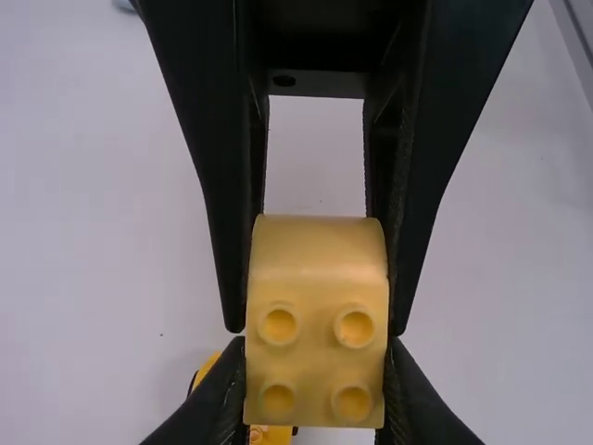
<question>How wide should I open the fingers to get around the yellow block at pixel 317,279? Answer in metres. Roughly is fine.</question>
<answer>0.03</answer>
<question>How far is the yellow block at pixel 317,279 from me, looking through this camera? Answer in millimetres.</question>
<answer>80</answer>
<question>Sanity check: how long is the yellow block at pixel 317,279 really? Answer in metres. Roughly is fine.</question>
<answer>0.05</answer>
